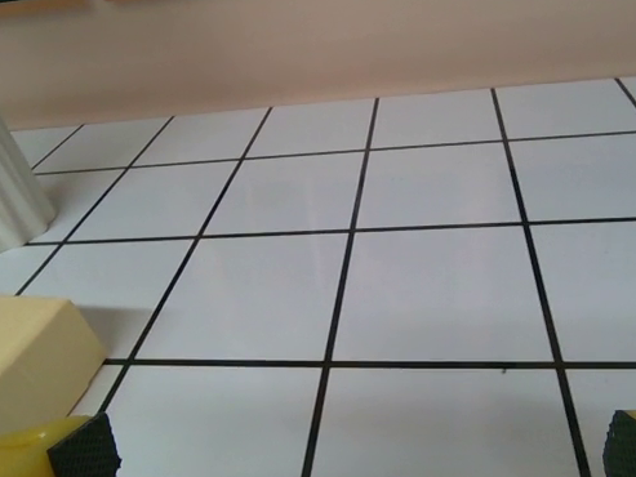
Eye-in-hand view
Query: Which is closer: pixel 583,303, pixel 439,111?
[A] pixel 439,111
[B] pixel 583,303
Result: B
Query: What's the depth to the yellow box @ 0,357?
[A] 0.096 meters
[B] 0.044 meters
[C] 0.210 meters
Result: C
Query: Say the depth of pixel 213,270.
[A] 0.157 meters
[B] 0.574 meters
[C] 1.096 meters
[D] 0.300 meters
Result: D
Query: farther from camera: pixel 284,369 than pixel 617,222?
[A] Yes
[B] No
Result: B
Query: the depth at pixel 276,317?
[A] 0.259 meters
[B] 0.124 meters
[C] 0.059 meters
Result: A
Query: What's the distance to pixel 561,297 from the camera position?
[A] 1.015 meters
[B] 0.235 meters
[C] 0.488 meters
[D] 0.113 meters
Result: B
Query: If you measured straight from the yellow box @ 0,357 to pixel 284,369 with a ruler, what would you get?
[A] 0.791 meters
[B] 0.416 meters
[C] 0.219 meters
[D] 0.115 meters
Result: D
